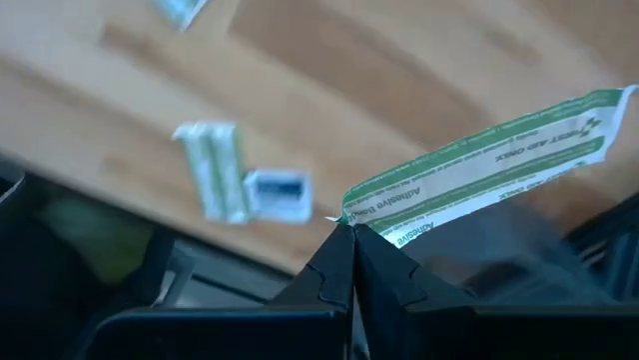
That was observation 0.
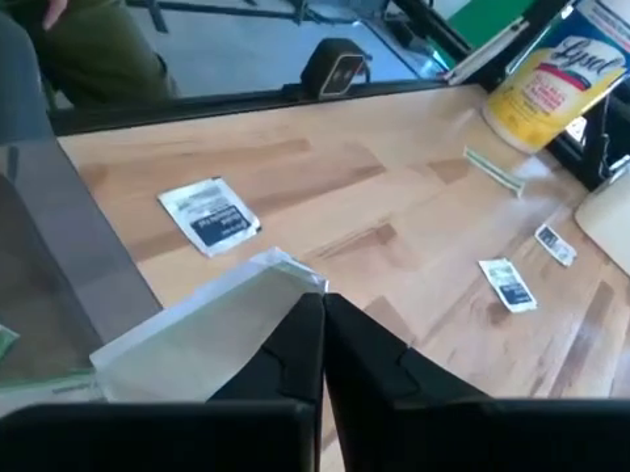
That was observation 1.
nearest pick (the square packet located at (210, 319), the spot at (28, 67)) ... The square packet located at (210, 319)
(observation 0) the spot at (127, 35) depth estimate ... 19.4 centimetres
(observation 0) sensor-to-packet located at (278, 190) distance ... 27.8 centimetres
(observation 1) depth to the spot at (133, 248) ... 23.5 centimetres
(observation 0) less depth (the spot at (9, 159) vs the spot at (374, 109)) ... The spot at (374, 109)
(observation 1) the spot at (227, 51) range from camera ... 163.6 centimetres
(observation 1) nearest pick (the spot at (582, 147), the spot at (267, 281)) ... The spot at (267, 281)
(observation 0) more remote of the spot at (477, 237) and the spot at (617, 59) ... The spot at (477, 237)
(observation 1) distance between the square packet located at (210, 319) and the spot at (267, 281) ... 2.0 centimetres
